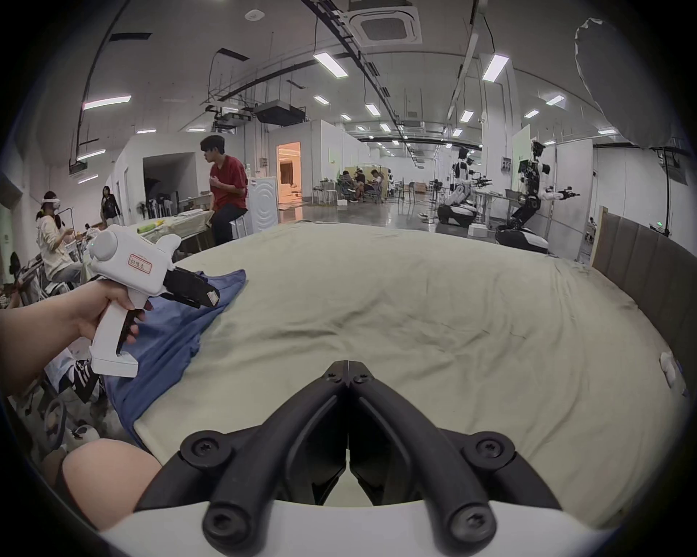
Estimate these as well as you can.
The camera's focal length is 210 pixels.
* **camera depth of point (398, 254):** 0.66 m
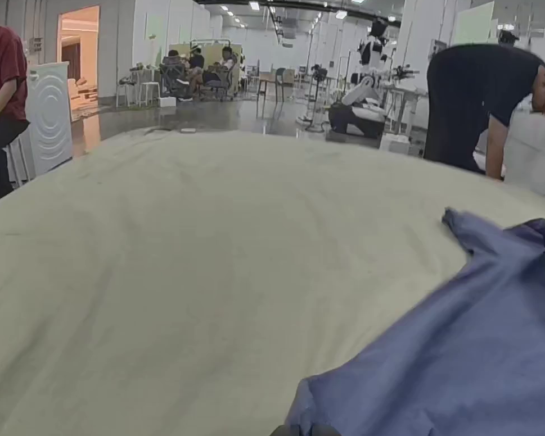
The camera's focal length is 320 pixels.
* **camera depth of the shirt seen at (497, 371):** 0.18 m
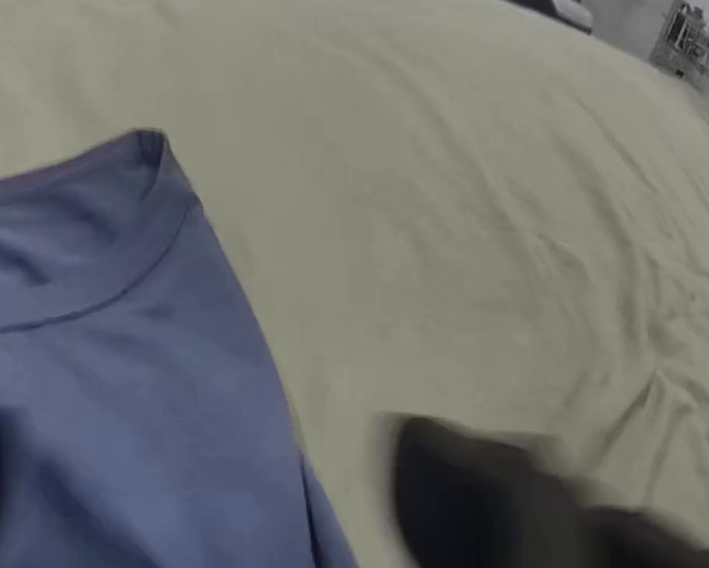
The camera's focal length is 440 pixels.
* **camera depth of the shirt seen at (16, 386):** 0.12 m
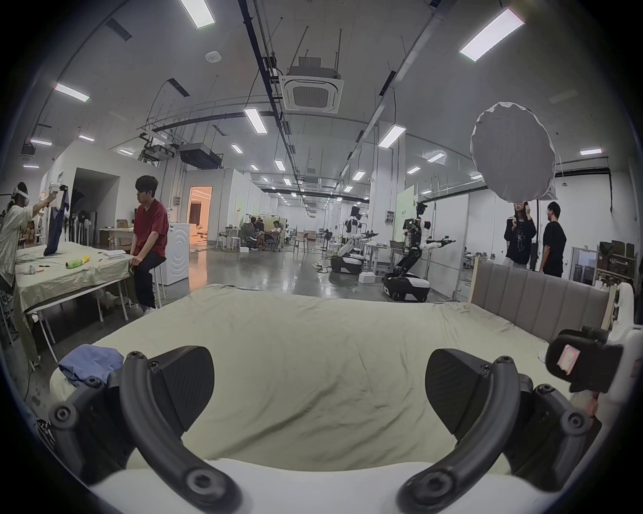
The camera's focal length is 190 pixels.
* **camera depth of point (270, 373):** 0.45 m
